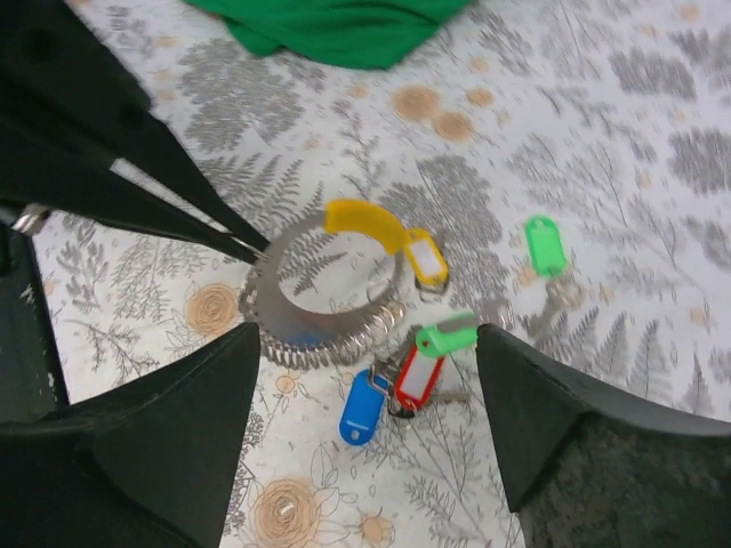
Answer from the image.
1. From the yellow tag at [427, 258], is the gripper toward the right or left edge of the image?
left
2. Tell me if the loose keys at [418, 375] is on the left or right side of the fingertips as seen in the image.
right
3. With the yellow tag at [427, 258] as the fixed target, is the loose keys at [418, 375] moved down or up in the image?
up
